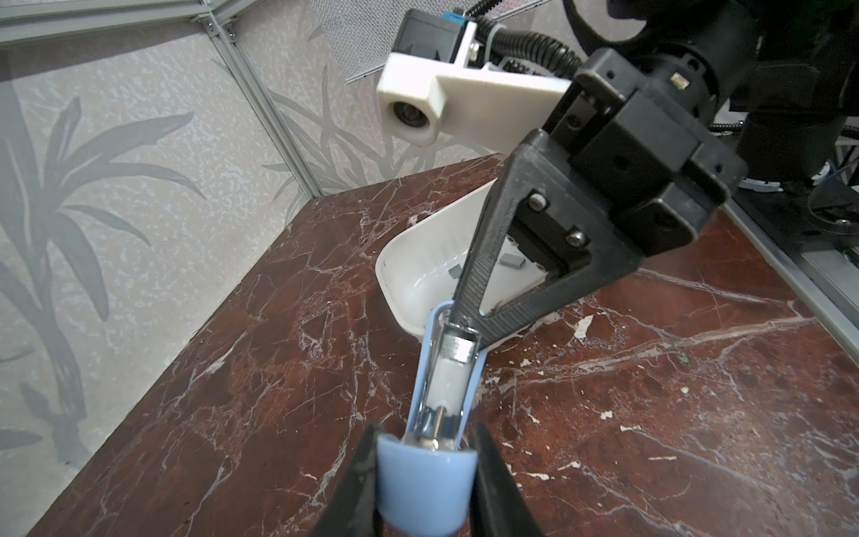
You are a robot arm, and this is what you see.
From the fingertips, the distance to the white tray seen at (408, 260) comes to 27.8 cm.
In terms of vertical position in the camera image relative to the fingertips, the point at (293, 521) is further down.
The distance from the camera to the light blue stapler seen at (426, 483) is 6.8 cm.
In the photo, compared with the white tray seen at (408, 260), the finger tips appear lower.
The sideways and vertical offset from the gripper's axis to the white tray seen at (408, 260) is 2.0 cm left and 6.9 cm down.
